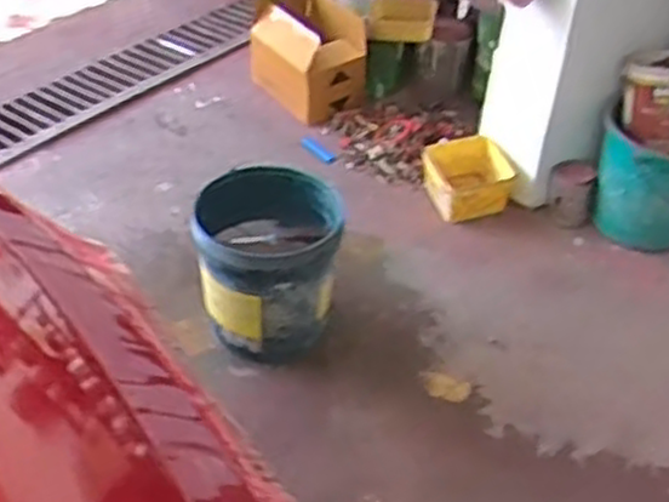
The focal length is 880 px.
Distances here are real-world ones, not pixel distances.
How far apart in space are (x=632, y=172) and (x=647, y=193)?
7.2 cm

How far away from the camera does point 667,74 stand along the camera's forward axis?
238.4 centimetres

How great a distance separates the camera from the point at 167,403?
2.730 ft

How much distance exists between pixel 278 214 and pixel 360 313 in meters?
0.301

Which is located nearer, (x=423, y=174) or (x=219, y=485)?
(x=219, y=485)

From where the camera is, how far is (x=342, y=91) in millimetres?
2875

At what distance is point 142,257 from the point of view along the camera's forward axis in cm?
229.6

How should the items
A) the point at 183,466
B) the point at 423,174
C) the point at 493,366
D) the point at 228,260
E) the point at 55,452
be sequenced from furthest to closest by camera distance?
1. the point at 423,174
2. the point at 493,366
3. the point at 228,260
4. the point at 55,452
5. the point at 183,466

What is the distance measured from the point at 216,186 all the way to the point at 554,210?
1.089m

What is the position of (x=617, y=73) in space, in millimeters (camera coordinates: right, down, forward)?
(765, -481, 2426)

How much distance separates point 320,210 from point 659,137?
0.981 meters

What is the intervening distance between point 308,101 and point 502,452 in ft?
4.925

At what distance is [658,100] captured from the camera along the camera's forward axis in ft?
7.674

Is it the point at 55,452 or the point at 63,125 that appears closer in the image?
the point at 55,452

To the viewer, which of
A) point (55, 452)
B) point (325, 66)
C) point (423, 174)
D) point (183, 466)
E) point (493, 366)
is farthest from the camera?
point (325, 66)

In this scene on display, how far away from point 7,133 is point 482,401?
1.734m

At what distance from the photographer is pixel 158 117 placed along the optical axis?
283.7 centimetres

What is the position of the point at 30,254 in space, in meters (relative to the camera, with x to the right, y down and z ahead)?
(-0.335, 0.003, 0.966)

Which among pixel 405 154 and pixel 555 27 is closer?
pixel 555 27

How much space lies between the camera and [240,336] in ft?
6.179

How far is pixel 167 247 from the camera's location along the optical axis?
7.464ft

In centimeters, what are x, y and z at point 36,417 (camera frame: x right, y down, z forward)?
(-36.6, 20.5, 107.6)

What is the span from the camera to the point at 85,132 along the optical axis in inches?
108.53
